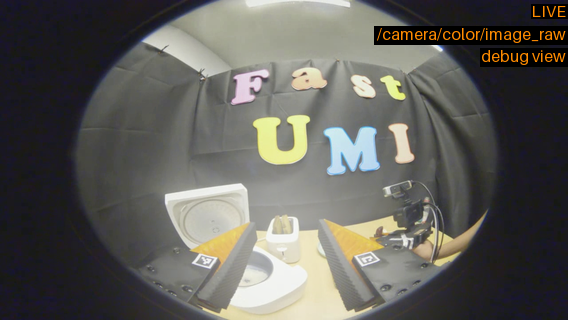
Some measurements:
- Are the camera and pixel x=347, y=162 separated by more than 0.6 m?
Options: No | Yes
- Yes
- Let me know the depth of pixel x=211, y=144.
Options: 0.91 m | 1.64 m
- 0.91 m
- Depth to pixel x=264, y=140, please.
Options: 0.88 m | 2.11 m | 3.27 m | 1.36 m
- 0.88 m
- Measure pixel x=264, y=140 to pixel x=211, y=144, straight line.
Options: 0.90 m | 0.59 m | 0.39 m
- 0.39 m
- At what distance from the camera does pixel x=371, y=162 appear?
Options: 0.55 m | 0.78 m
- 0.78 m
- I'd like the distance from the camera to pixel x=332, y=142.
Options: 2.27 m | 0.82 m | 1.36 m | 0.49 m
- 0.82 m
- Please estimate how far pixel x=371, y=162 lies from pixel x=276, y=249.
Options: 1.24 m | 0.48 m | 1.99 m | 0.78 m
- 0.78 m
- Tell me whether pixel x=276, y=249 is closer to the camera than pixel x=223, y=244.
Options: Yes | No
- No
